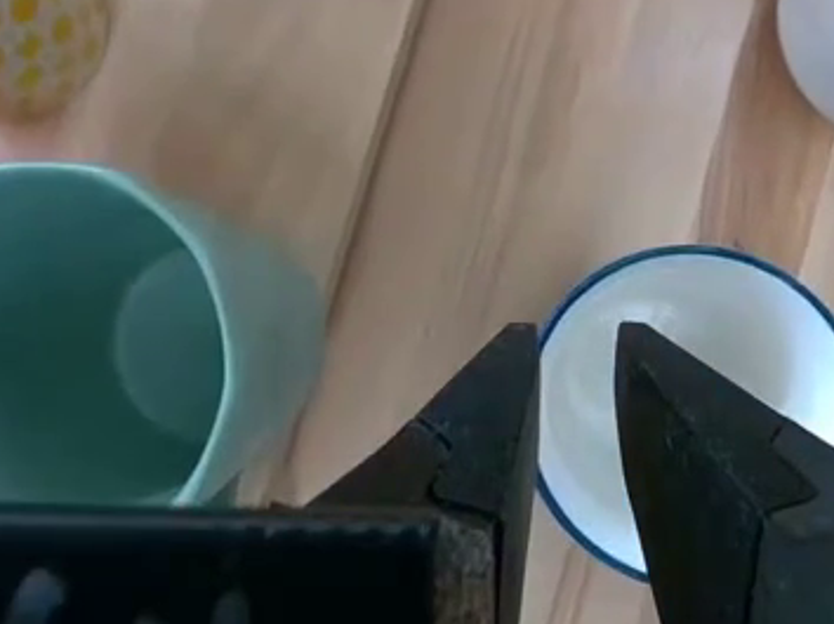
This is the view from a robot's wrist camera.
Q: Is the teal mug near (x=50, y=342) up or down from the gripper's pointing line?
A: down
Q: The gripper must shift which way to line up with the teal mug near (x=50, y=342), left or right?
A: left
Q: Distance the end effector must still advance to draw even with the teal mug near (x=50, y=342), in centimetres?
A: 9.2
